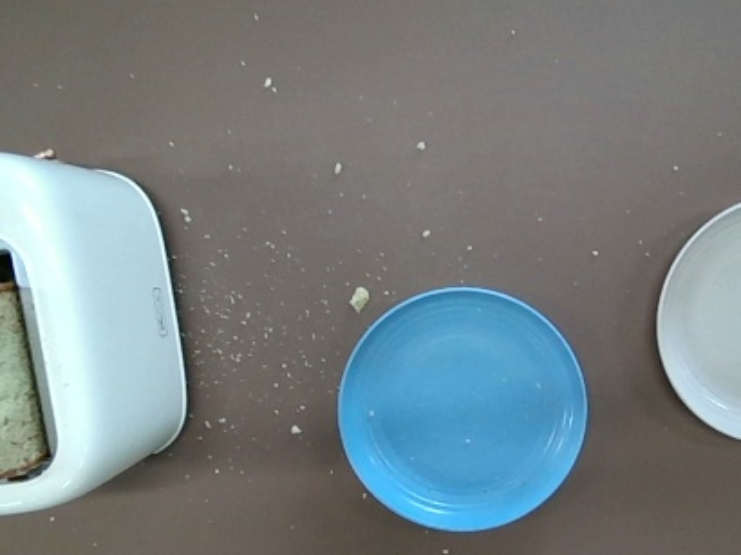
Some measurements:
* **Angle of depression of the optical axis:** 83°
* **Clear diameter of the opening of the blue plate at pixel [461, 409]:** 18.3 cm
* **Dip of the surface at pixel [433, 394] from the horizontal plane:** 3°
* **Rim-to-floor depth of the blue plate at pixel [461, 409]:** 1.6 cm
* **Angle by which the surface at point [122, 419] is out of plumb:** 2°
